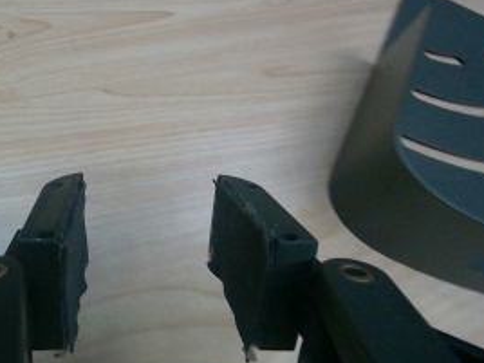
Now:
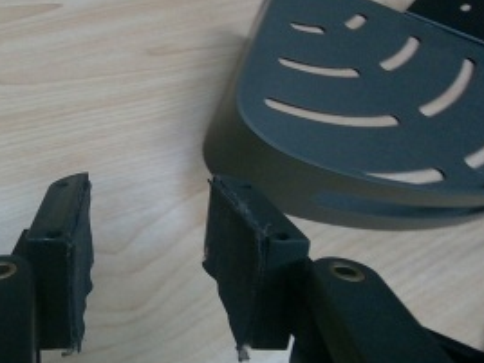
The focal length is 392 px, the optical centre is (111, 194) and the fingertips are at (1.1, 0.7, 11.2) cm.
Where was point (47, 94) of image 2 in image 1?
[159, 110]
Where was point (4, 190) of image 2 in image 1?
[113, 213]
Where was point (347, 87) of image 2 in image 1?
out of view
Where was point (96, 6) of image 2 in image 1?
[210, 17]
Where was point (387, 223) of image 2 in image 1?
out of view
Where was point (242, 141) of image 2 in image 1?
[396, 188]
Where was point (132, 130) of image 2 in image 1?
[250, 159]
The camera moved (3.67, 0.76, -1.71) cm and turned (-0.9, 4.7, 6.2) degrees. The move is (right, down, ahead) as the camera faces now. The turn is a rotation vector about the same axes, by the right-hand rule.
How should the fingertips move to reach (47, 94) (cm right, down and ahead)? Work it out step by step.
In image 1: (159, 110)
Lens distortion: small
With the camera's turn undone = (159, 110) rotated by (0.9, -4.7, -6.2) degrees = (117, 101)
Parallax in x = 117 - 47 = 70 px
Pixels from centre = 117 - 111 = 6 px
Depth = (focal length * move right - pixels from centre * move ahead) / parallax = (392 * 3.67 - 6 * (-1.71)) / 70 = (1438.64 - (-10.26)) / 70 = 1448.9 / 70 = 20.7 cm
Right of the camera = (x - centre x) * depth / focal length = (47 - 111) * 20.7 / 392 = -3.4 cm
Down from the camera = (y - centre y) * depth / focal length = (94 - 194) * 20.7 / 392 = -5.3 cm
From the fingertips = (right, down, depth) - fingertips = (-3.4, -5.3, 20.7) - (1.1, 0.7, 11.2) = (-4.5, -6.0, 9.5) cm
Is that point where the fingertips would close? no
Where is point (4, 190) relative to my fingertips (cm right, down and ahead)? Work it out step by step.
In image 1: (113, 213)
Lens distortion: small
With the camera's turn undone = (113, 213) rotated by (0.9, -4.7, -6.2) degrees = (83, 208)
Parallax in x = 83 - 4 = 79 px
Pixels from centre = 83 - 111 = -28 px
Depth = (focal length * move right - pixels from centre * move ahead) / parallax = (392 * 3.67 - (-28) * (-1.71)) / 79 = (1438.64 - 47.88) / 79 = 1390.76 / 79 = 17.6 cm
Right of the camera = (x - centre x) * depth / focal length = (4 - 111) * 17.6 / 392 = -4.8 cm
Down from the camera = (y - centre y) * depth / focal length = (190 - 194) * 17.6 / 392 = -0.2 cm
From the fingertips = (right, down, depth) - fingertips = (-4.8, -0.2, 17.6) - (1.1, 0.7, 11.2) = (-5.9, -0.9, 6.4) cm
Is that point where the fingertips would close? no
